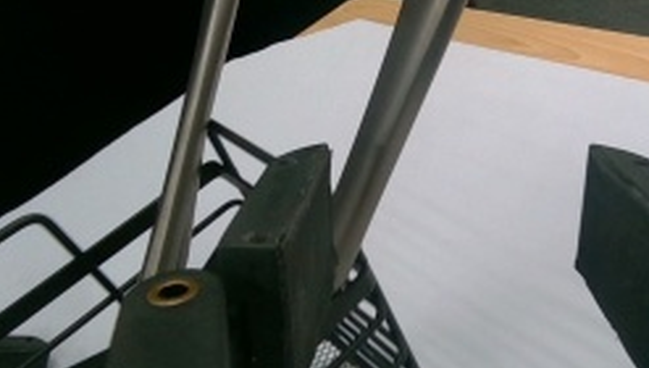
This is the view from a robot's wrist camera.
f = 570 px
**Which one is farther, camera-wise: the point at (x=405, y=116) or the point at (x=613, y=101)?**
The point at (x=613, y=101).

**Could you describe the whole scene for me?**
Two shiny grey metal rods slant upward on the left and in the middle, near a black wire rack or basket over a white surface. Dark gripper jaws stand apart in the foreground, one near the rods and one at the right edge. A strip of light wood shows at the top right, and the upper left is very dark.

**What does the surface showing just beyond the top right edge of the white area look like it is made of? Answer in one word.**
Wood

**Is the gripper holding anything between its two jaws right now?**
No, the jaws are open.

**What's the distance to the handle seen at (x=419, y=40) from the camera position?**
0.099 metres.

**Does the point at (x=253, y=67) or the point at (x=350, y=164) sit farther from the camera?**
The point at (x=253, y=67).

